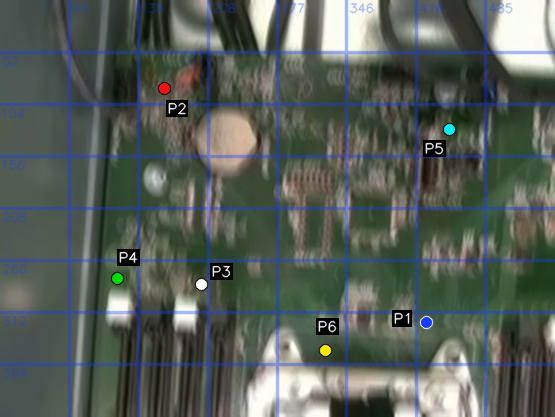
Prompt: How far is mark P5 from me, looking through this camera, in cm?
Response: The camera is 19.7 centimeters from mark P5.

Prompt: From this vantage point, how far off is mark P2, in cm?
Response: 18.7 centimeters, roughly.

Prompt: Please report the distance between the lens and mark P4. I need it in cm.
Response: It's roughly 20.9 centimeters from the lens.

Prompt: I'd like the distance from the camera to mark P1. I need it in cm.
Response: Looks like 20.0 centimeters.

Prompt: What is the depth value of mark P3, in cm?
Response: Approximately 20.6 centimeters.

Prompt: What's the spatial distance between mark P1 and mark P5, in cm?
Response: Best guess: 6.4 centimeters.

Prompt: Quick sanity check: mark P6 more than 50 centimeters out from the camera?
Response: No.

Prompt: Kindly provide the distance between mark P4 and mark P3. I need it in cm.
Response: They're about 2.8 centimeters apart.

